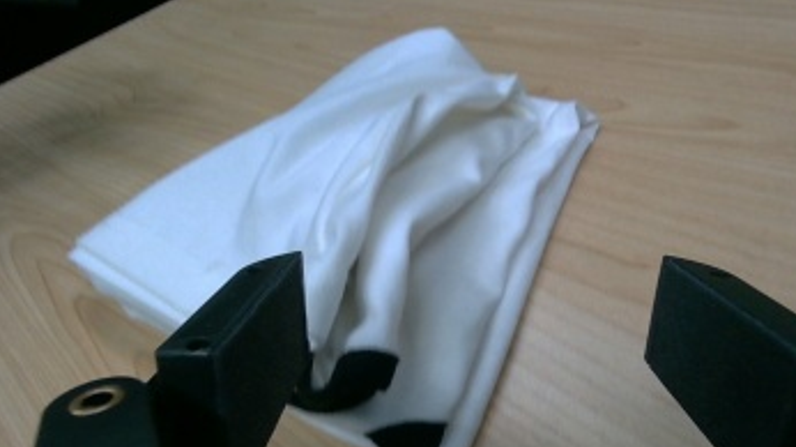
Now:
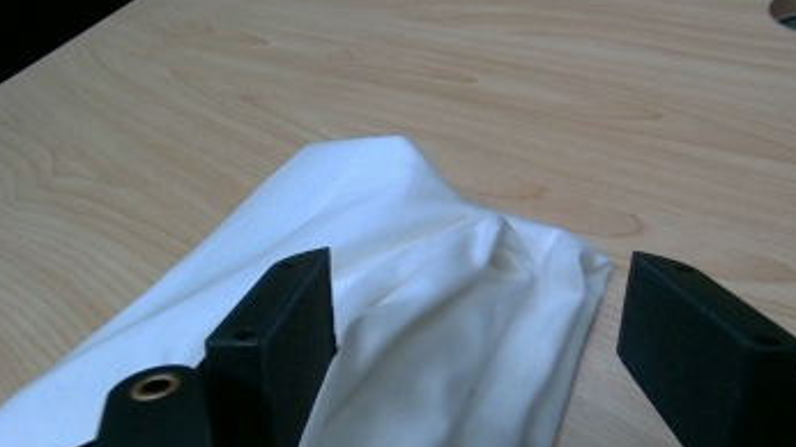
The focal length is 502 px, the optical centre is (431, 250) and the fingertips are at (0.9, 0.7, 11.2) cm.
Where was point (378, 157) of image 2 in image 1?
[423, 42]
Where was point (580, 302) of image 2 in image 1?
[575, 138]
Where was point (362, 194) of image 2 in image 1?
[411, 64]
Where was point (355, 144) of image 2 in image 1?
[406, 37]
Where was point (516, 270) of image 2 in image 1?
[527, 116]
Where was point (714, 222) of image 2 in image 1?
[677, 100]
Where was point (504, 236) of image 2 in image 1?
[519, 92]
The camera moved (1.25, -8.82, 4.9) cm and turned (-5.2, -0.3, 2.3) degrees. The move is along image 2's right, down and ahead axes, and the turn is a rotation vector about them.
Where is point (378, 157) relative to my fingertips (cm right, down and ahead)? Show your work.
Match in image 1: (423, 42)
Lens distortion: small
With the camera's turn undone = (423, 42) rotated by (5.2, 0.3, -2.3) degrees = (416, -13)
Disparity in y = -13 - 157 = -170 px
Pixels from centre = -13 - 250 = -263 px
Depth = (focal length * move down - pixels from centre * move ahead) / disparity = (502 * (-8.82) - (-263) * 4.9) / (-170) = (-4427.64 - (-1288.7)) / (-170) = -3138.94 / (-170) = 18.5 cm
Right of the camera = (x - centre x) * depth / focal length = (378 - 431) * 18.5 / 502 = -2.0 cm
Down from the camera = (y - centre y) * depth / focal length = (157 - 250) * 18.5 / 502 = -3.4 cm
Offset = (right, down, depth) - fingertips = (-2.0, -3.4, 18.5) - (0.9, 0.7, 11.2) = (-2.9, -4.1, 7.3) cm
Is that point where the fingertips would close? no
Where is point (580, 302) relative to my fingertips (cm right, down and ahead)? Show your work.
Match in image 1: (575, 138)
Lens distortion: small
With the camera's turn undone = (575, 138) rotated by (5.2, 0.3, -2.3) degrees = (576, 83)
Disparity in y = 83 - 302 = -219 px
Pixels from centre = 83 - 250 = -167 px
Depth = (focal length * move down - pixels from centre * move ahead) / disparity = (502 * (-8.82) - (-167) * 4.9) / (-219) = (-4427.64 - (-818.3)) / (-219) = -3609.34 / (-219) = 16.5 cm
Right of the camera = (x - centre x) * depth / focal length = (580 - 431) * 16.5 / 502 = 4.9 cm
Down from the camera = (y - centre y) * depth / focal length = (302 - 250) * 16.5 / 502 = 1.7 cm
Offset = (right, down, depth) - fingertips = (4.9, 1.7, 16.5) - (0.9, 0.7, 11.2) = (4.0, 1.0, 5.3) cm
Is that point where the fingertips would close? no
